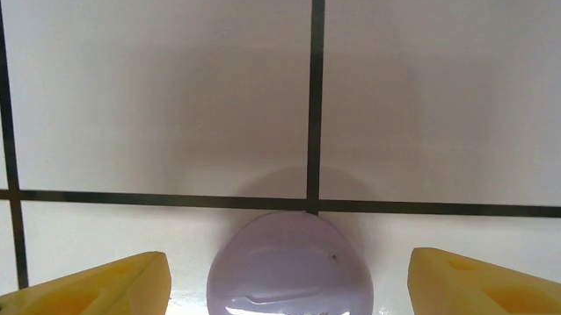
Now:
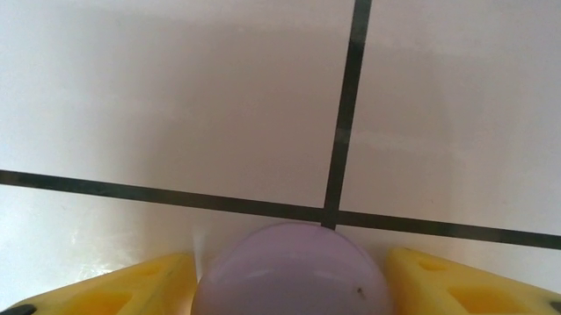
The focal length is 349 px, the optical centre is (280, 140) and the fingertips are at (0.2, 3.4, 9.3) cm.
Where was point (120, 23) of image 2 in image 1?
[128, 60]
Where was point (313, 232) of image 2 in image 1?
[297, 218]
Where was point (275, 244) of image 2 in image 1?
[266, 226]
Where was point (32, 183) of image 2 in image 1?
[76, 199]
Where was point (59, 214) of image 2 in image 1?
[97, 222]
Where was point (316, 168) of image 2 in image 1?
[296, 166]
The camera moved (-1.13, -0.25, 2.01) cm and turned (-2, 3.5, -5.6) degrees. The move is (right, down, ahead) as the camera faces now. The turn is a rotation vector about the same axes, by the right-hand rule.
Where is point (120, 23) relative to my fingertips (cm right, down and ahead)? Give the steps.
In image 1: (128, 60)
Lens distortion: too large to triangulate
Depth by eye ≈ 8.1 cm
Right of the camera = (x - centre x) × depth / focal length = (120 - 280) × 8.1 / 349 = -3.7 cm
Down from the camera = (y - centre y) × depth / focal length = (23 - 140) × 8.1 / 349 = -2.7 cm
From the fingertips = (right, down, depth) - fingertips = (-3.7, -2.7, 8.1) - (0.2, 3.4, 9.3) = (-3.9, -6.1, -1.2) cm
Would closing now pinch that exact spot? no
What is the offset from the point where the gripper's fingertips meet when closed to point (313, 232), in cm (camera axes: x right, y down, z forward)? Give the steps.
In image 1: (297, 218)
Lens distortion: small
Without the rotation = (297, 218) rotated by (2, -3.5, 5.6) degrees = (269, 206)
Disparity in x = 269 - 313 = -44 px
Pixels from centre = 269 - 280 = -11 px
Depth = (focal length × move right - pixels from centre × move ahead) / disparity = (349 × (-1.13) - (-11) × 2.01) / (-44) = (-394.37 - (-22.11)) / (-44) = -372.26 / (-44) = 8.5 cm
Right of the camera = (x - centre x) × depth / focal length = (313 - 280) × 8.5 / 349 = 0.8 cm
Down from the camera = (y - centre y) × depth / focal length = (232 - 140) × 8.5 / 349 = 2.2 cm
From the fingertips = (right, down, depth) - fingertips = (0.8, 2.2, 8.5) - (0.2, 3.4, 9.3) = (0.6, -1.2, -0.8) cm
Would closing now pinch that exact spot? maybe
